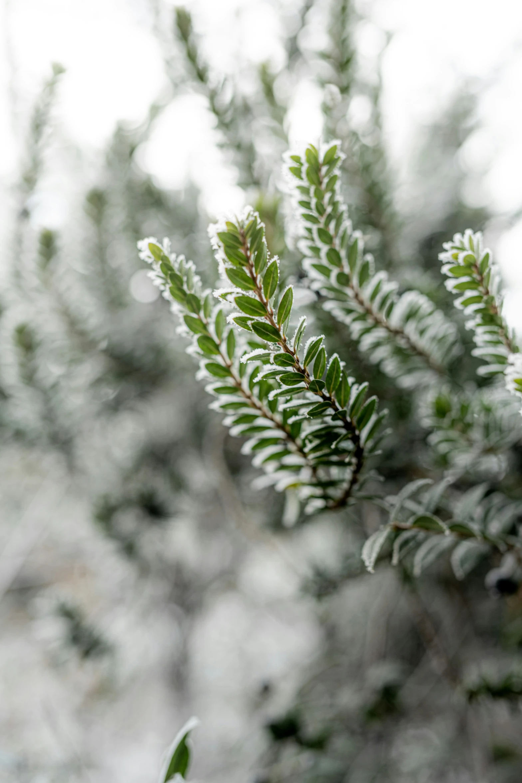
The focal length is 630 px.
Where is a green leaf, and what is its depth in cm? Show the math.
Pixel: (374, 546)
Edge pixels: (366, 566), (385, 525)
Size in the image = sqrt((385 - 366)^2 + (566 - 525)^2) = 45 px
Physical size: about 1.4 cm
Depth = focal length * physical size / size in the image = 630 * 1.4 / 45 = 19.6 cm
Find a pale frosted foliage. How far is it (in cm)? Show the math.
Pixel: (359, 281)
Edge pixels: (289, 156), (427, 382)
Size in the image = sqrt((427 - 289)^2 + (382 - 156)^2) = 265 px
Physical size: about 9.6 cm
Depth = focal length * physical size / size in the image = 630 * 9.6 / 265 = 22.8 cm
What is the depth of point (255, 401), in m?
0.194
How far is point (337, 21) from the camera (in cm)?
30.2
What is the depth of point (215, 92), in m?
0.294
